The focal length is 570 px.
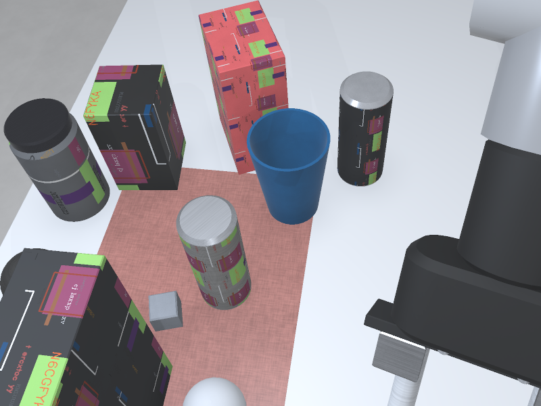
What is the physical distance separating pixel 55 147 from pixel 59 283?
0.239 metres

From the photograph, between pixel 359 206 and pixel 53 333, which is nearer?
pixel 53 333

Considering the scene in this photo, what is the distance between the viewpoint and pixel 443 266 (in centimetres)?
24.5

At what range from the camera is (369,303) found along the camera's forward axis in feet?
1.909

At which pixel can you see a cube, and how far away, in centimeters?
(165, 310), 56.2 centimeters

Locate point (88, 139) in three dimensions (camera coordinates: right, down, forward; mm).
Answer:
(-235, -83, 743)

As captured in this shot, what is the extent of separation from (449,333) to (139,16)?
0.775m

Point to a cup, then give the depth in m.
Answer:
[289,150], 0.633 m

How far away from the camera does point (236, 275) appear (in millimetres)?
540

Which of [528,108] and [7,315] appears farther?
[7,315]

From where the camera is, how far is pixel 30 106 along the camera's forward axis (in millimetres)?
586

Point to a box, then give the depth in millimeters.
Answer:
(136, 126), 594 millimeters

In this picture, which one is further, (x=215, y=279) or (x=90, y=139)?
(x=90, y=139)

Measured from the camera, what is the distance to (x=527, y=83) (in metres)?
0.215

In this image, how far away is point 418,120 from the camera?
2.361 ft

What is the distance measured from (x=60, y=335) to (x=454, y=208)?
0.447 metres

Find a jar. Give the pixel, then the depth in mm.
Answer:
[57, 158], 577 mm

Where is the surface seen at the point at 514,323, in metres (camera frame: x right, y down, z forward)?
(0.100, 0.049, 0.235)

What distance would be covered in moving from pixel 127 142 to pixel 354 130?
0.241m

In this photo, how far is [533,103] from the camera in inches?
8.42

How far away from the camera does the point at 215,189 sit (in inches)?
26.77
